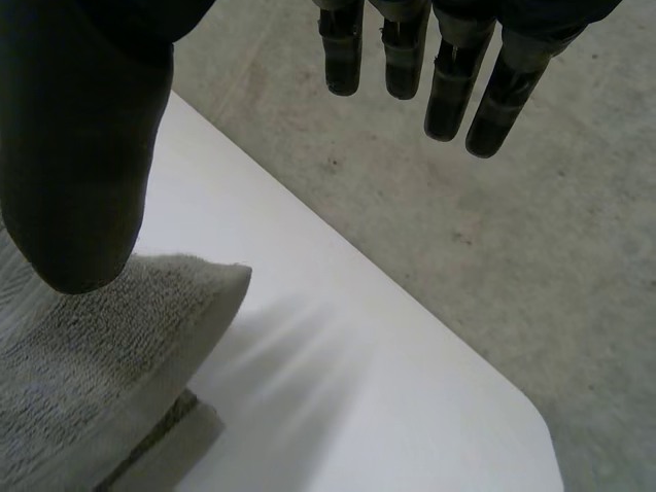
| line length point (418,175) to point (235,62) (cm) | 33.6 |
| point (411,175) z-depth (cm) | 56.1 |
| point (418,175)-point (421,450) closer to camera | point (421,450) |
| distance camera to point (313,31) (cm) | 57.7 |
